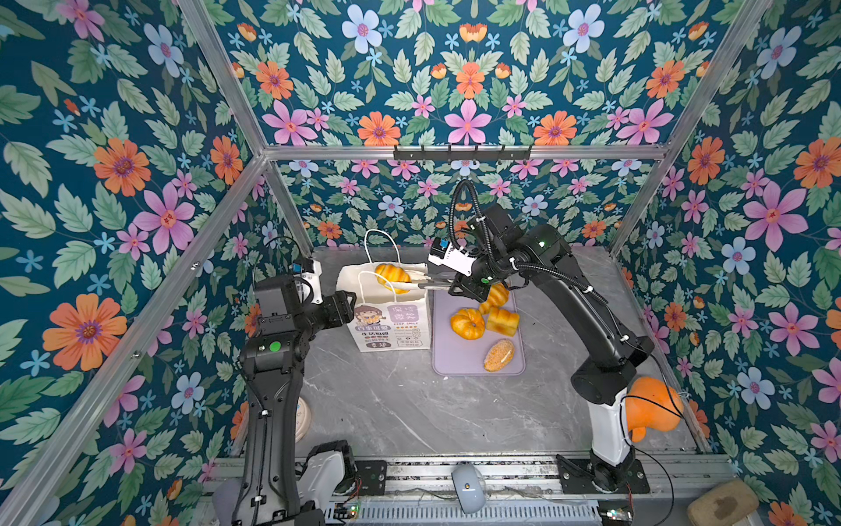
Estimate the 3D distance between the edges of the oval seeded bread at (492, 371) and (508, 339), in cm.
10.2
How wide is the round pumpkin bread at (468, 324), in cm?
10.7
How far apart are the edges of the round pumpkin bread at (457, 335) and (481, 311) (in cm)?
11.1
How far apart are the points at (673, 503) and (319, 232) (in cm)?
128.0
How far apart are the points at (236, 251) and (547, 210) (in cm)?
98.1
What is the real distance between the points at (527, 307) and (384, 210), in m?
0.598
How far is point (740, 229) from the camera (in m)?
0.742
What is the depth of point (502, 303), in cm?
105.2
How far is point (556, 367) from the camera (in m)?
0.931
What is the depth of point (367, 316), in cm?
81.6
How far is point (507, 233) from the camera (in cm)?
54.1
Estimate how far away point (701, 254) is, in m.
0.859
